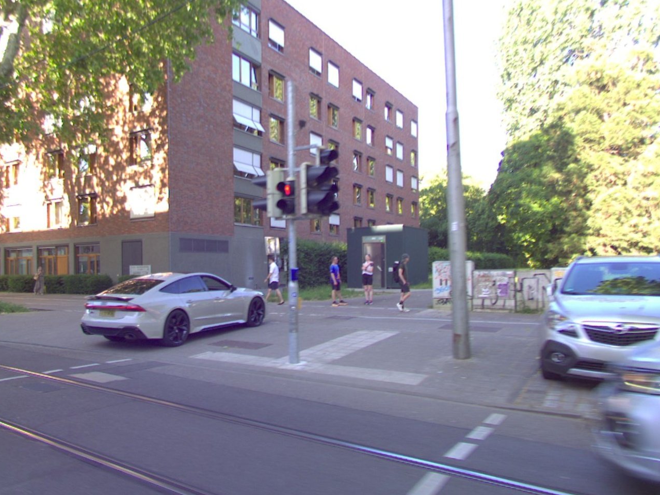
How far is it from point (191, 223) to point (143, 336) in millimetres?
20206

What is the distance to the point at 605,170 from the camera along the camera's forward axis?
34.5 m

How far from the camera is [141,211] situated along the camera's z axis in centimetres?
2786

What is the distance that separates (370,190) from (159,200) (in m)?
28.5

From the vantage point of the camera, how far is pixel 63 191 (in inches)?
1229

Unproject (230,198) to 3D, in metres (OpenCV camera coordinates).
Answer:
(-6.30, -3.03, 32.09)

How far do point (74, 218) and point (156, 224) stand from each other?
7.44 meters

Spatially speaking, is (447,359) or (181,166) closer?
(447,359)

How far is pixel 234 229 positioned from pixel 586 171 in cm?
2219

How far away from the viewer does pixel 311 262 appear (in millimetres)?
24305

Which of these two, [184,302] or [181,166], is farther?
[181,166]

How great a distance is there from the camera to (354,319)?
14.7 meters

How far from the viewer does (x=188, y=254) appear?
2834 centimetres

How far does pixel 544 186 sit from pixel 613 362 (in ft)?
110

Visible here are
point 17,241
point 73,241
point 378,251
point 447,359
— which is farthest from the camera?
point 17,241

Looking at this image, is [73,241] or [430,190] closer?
[73,241]

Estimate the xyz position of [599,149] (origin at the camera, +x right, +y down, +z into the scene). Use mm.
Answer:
(16635, -5917, 35179)

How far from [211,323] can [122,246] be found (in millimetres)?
20134

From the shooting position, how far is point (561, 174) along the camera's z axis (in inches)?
1476

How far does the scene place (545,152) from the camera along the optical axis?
39.4 metres

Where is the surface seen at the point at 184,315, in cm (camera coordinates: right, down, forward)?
(-298, 136, 1024)

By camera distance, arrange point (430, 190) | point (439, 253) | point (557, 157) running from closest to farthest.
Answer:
point (557, 157) < point (439, 253) < point (430, 190)

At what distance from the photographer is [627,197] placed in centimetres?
3339
